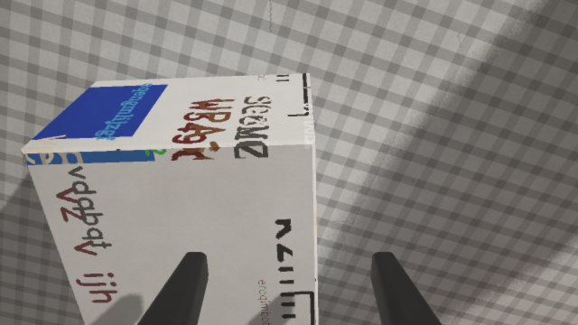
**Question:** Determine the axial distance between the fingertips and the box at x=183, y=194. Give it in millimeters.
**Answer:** 15 mm or so.

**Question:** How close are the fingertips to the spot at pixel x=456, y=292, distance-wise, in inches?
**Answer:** I'd put it at 4.9 in.

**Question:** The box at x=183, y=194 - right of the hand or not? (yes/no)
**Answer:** no

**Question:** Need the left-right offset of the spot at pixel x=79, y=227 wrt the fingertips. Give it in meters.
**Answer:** 0.057 m to the left, more or less.

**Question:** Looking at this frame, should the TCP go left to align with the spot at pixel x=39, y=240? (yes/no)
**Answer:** yes

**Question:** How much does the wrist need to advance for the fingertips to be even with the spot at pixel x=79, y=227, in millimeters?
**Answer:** Approximately 16 mm.

